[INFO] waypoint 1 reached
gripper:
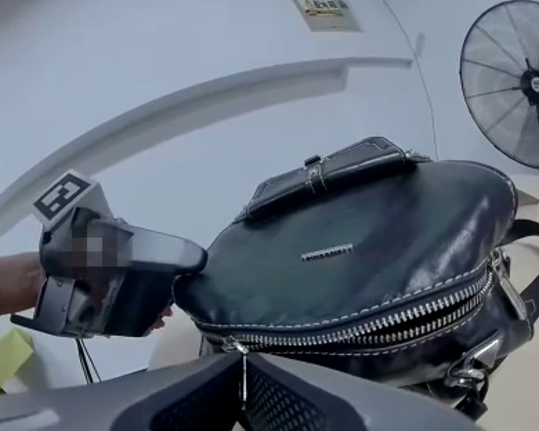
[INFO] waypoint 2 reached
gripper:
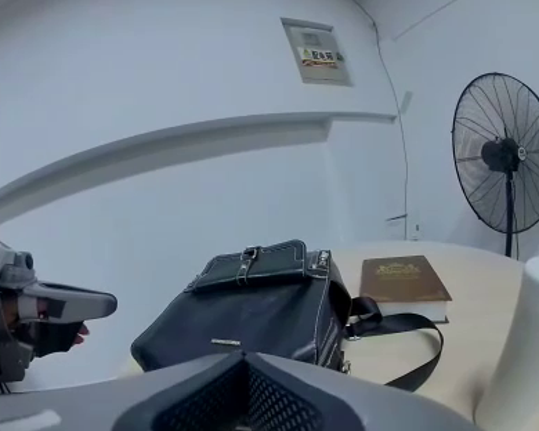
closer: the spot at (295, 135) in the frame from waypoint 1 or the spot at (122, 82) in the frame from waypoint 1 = spot at (122, 82) in the frame from waypoint 1
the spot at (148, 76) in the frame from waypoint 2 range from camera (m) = 0.933
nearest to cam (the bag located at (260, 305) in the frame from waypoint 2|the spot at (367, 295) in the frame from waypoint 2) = bag located at (260, 305) in the frame from waypoint 2
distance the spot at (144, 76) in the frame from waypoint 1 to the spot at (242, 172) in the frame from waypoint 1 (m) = 0.700
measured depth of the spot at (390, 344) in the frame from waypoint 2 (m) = 0.264
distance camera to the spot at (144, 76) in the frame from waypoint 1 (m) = 0.835
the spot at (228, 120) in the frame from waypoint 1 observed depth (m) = 1.097
